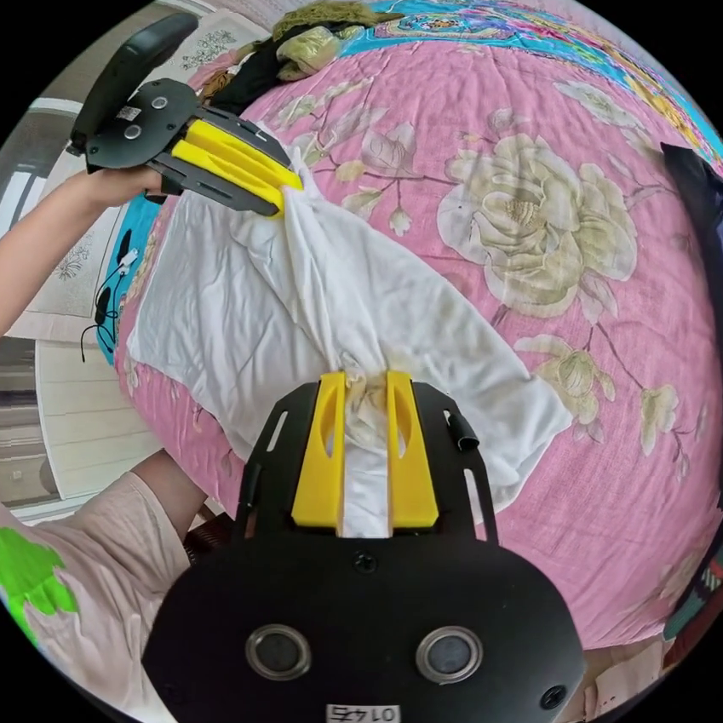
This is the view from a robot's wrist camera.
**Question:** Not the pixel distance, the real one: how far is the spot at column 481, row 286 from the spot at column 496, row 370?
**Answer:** 0.066 m

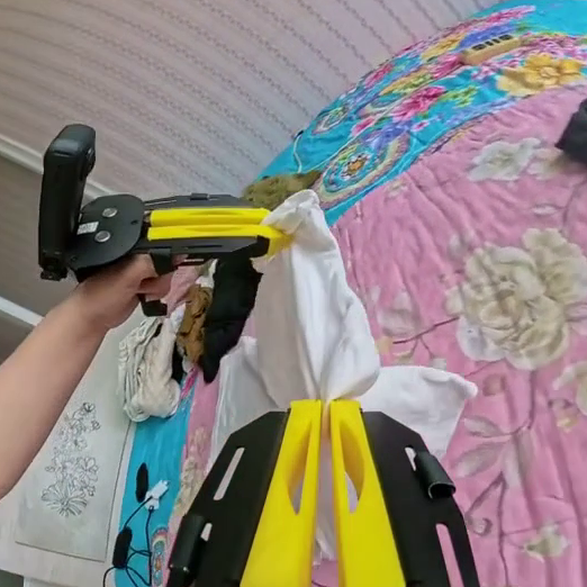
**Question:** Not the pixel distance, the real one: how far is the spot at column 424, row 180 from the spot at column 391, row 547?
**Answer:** 0.660 m

